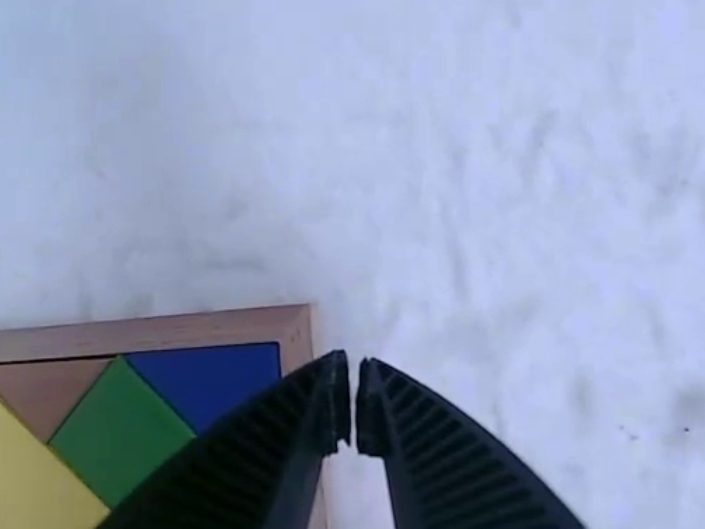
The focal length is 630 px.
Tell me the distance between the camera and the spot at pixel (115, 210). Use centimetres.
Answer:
The depth is 20.6 centimetres.
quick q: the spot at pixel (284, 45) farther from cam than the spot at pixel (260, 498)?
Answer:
yes
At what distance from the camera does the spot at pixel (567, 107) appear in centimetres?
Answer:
Estimated at 17.0 centimetres.
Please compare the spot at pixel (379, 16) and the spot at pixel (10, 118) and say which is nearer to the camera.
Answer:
That would be the spot at pixel (379, 16).
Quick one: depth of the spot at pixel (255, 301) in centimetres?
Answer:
The spot at pixel (255, 301) sits about 19.1 centimetres away.
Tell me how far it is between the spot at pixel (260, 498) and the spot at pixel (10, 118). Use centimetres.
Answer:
It's about 18.3 centimetres.
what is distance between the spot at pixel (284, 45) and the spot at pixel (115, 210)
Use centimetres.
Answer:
It's about 7.5 centimetres.
